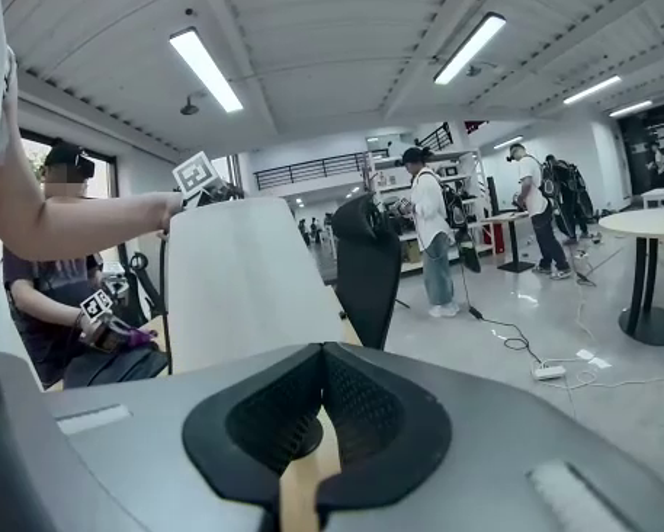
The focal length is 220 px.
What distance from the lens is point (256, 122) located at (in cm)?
296.1

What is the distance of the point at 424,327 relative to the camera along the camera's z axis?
191.9 cm

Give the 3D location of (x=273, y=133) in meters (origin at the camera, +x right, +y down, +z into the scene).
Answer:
(-0.963, -2.193, 3.154)

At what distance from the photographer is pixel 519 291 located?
1973 millimetres

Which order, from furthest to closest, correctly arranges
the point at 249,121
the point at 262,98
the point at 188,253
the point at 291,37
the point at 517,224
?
the point at 517,224 > the point at 249,121 > the point at 262,98 > the point at 291,37 > the point at 188,253

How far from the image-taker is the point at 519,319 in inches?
61.48

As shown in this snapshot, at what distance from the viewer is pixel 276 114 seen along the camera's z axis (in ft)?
9.272

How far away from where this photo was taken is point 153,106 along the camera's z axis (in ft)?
5.822

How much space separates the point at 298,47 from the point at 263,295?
2.613m

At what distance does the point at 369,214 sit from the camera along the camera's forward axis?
0.686 meters

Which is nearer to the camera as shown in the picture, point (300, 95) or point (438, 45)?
point (438, 45)

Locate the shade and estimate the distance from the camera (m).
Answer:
(241,285), 0.186 m

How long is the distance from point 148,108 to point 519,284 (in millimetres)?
4906

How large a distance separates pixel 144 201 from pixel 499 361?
1864 millimetres

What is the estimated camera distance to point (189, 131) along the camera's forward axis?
264.2 centimetres

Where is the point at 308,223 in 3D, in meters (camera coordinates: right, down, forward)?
(-0.509, -0.937, 4.711)

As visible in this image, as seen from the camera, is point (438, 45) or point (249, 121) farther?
point (249, 121)

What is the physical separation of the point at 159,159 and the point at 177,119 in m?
0.907
